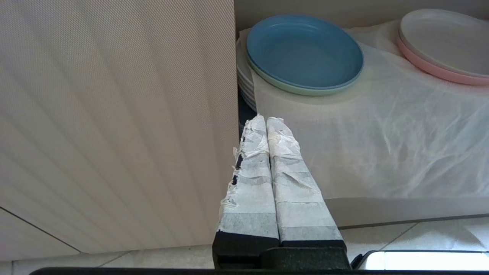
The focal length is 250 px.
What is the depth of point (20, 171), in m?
0.339
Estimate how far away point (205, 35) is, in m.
0.216
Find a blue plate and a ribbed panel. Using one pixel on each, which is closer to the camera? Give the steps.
Blue plate: at (303, 51), depth: about 43.1 cm
Ribbed panel: at (114, 114), depth: about 27.5 cm
Depths: 27.5 < 43.1
Answer: ribbed panel
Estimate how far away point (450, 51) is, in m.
0.441
